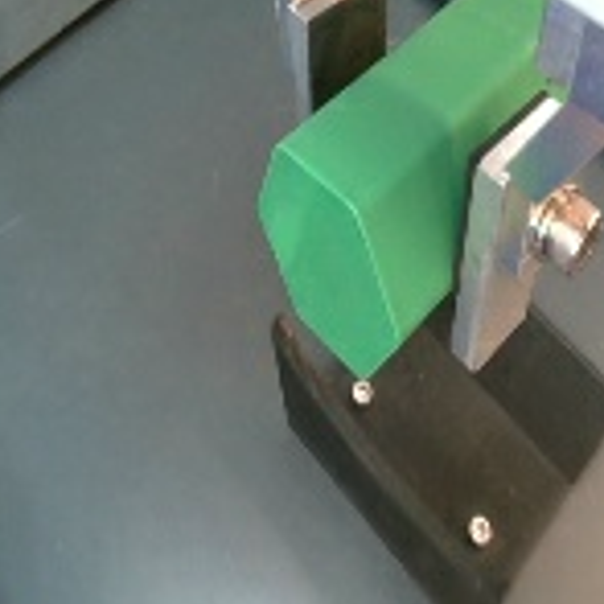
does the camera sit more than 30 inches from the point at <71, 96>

no

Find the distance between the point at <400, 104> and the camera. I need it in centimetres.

13.5

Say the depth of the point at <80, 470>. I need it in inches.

12.7

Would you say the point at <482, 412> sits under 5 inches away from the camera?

no

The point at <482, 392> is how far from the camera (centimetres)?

31.4

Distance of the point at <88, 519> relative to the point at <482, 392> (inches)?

7.8

